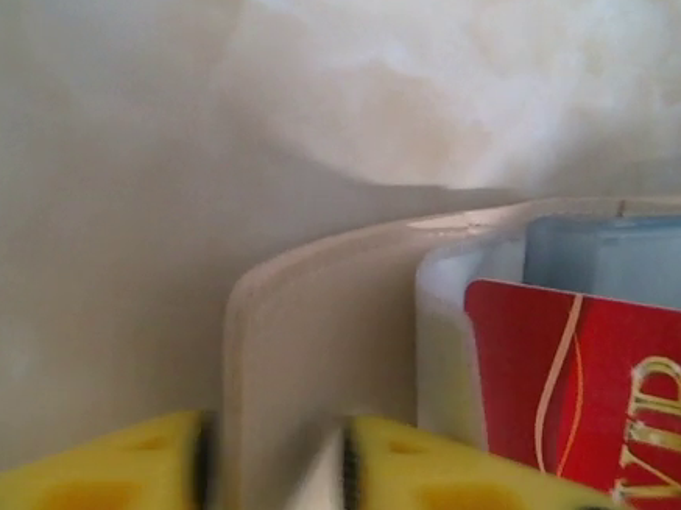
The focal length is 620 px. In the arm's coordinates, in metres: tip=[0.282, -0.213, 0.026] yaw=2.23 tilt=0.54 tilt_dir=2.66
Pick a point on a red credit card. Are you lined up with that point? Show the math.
Red credit card: at (647, 404)
Going straight down, the gripper lands at: (251, 415)
Error right in the image: about 0.059 m
Error up in the image: about 0.001 m
Image right, in the arm's axes = (cos(yaw), sin(yaw)) = (cos(2.23), sin(2.23)) = (-0.612, 0.790)
Image up, in the arm's axes = (-sin(yaw), cos(yaw)) = (-0.790, -0.612)
Move = error right * image right + error up * image up = 0.059 * (-0.612, 0.790) + 0.001 * (-0.790, -0.612) = (-0.037, 0.046) m
New position = tip + move = (0.282, -0.213) + (-0.037, 0.046) = (0.245, -0.167) m
Distance to move = sqrt((-0.037)^2 + 0.046^2) = 0.059 m
Lined up (within 0.02 m)? 0.059 >= 0.02, so no
